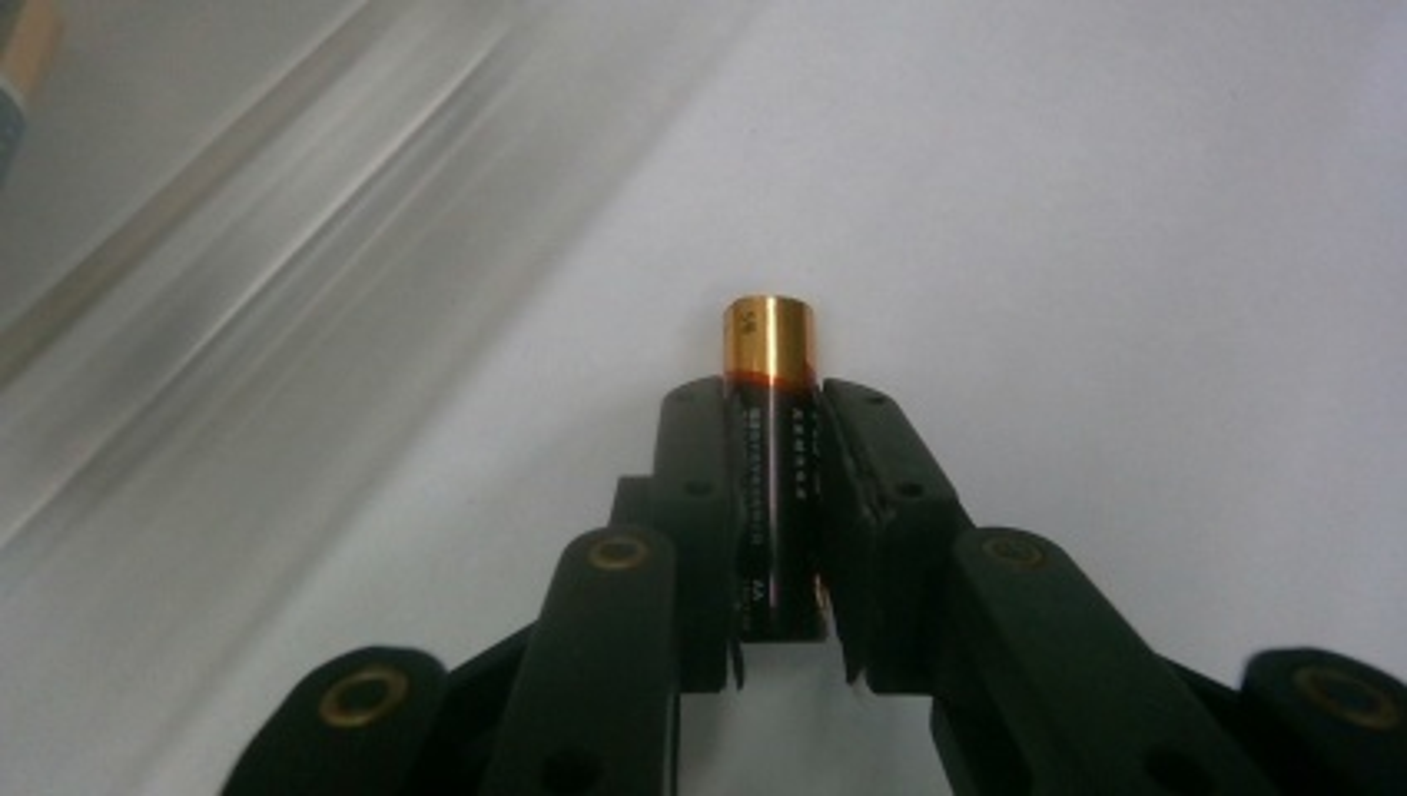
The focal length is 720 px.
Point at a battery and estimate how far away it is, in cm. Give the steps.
Location: (771, 449)
Edges: (770, 296), (775, 641)
Span in pixels = sqrt((775 - 770)^2 + (641 - 296)^2) = 345 px
Actual span: about 4.4 cm
Depth = focal length * actual span / span in pixels = 720 * 4.4 / 345 = 9.2 cm
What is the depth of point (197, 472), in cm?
11.0
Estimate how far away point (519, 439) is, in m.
0.115
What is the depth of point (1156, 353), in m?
0.128
